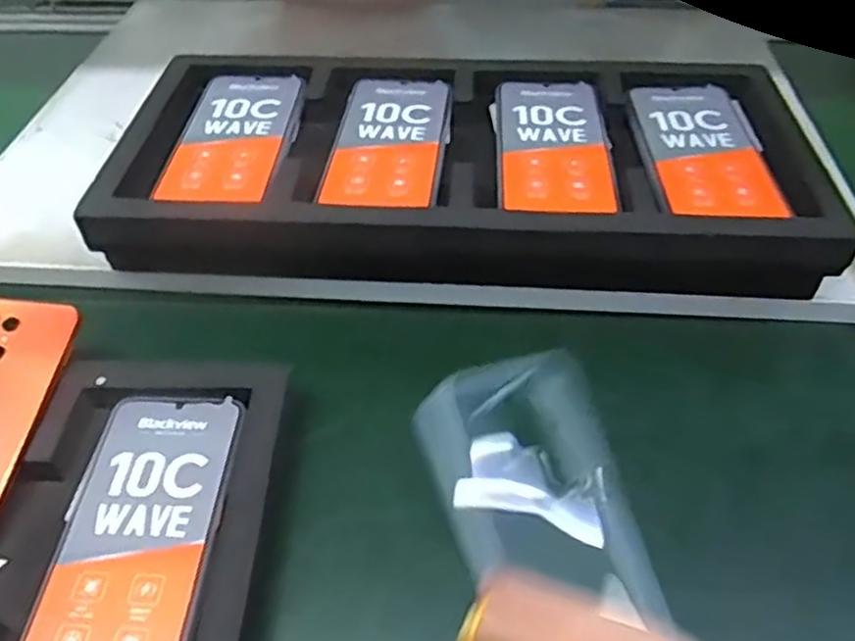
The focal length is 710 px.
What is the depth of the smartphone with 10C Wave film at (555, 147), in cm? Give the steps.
Edge pixels: (555, 83), (555, 213)
True size ≈ 9.4 cm
Size in pixels = 213 − 83 = 130 px
Distance = focal length × true size ÷ size in pixels = 710 × 9.4 ÷ 130 = 51.3 cm
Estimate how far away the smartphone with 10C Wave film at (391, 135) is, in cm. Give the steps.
Edge pixels: (317, 202), (449, 87)
True size ≈ 12.8 cm
Size in pixels = √((449 − 317)² + (202 − 87)²) = 175 px
Distance = focal length × true size ÷ size in pixels = 710 × 12.8 ÷ 175 = 51.9 cm
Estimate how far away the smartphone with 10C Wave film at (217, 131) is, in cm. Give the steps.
Edge pixels: (150, 198), (302, 80)
True size ≈ 14.2 cm
Size in pixels = √((302 − 150)² + (198 − 80)²) = 192 px
Distance = focal length × true size ÷ size in pixels = 710 × 14.2 ÷ 192 = 52.5 cm
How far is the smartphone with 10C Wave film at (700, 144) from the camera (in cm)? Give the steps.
Edge pixels: (629, 91), (792, 215)
True size ≈ 14.6 cm
Size in pixels = √((792 − 629)² + (215 − 91)²) = 205 px
Distance = focal length × true size ÷ size in pixels = 710 × 14.6 ÷ 205 = 50.6 cm
